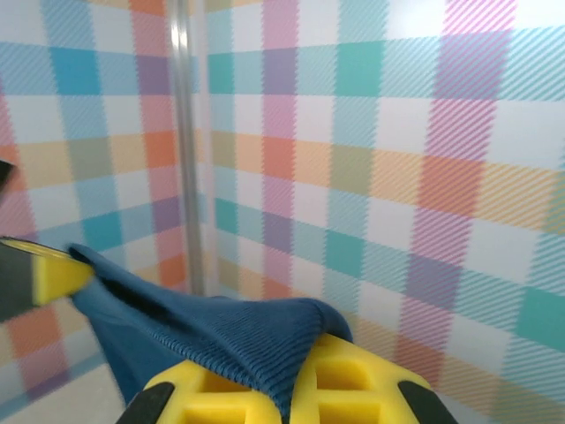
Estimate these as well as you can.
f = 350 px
Please report the distance between the lens and point (423, 270). Answer in m. Format: JSON
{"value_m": 0.610}
How far does point (329, 26) lie from the point of view of this shot, in m? Format: JSON
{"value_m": 0.604}
Check whether point (384, 351) lies at a greater depth than point (458, 358). Format: JSON
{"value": true}
please estimate depth for point (322, 57)
Answer in m. Format: JSON
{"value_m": 0.628}
Guess how far point (489, 152) is from the lens. Answer in m. Format: JSON
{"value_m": 0.500}
Please tell me the depth of point (428, 250) as seen from the camera. Answer in m. Format: JSON
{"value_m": 0.594}
How long would a straight line from point (384, 351) to point (322, 57) be, in m? Format: JSON
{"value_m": 0.584}
